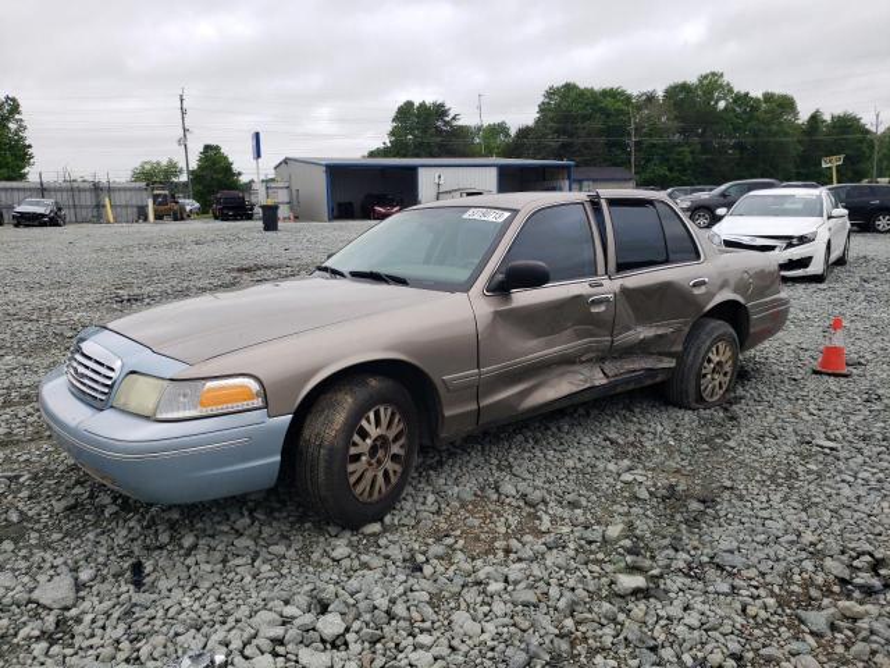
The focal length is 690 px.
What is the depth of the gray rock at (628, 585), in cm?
291.4
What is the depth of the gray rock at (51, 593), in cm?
282.7
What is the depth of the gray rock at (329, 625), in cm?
264.3
